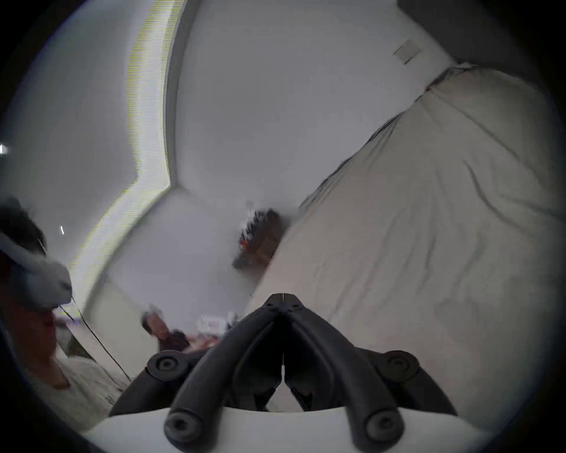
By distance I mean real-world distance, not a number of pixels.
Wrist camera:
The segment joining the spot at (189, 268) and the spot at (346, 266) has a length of 235.6 centimetres.
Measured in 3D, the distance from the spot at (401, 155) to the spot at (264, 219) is 157.5 centimetres.
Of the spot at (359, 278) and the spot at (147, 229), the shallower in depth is the spot at (359, 278).
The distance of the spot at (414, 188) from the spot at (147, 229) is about 304.7 centimetres.
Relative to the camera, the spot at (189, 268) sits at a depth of 219.2 centimetres.
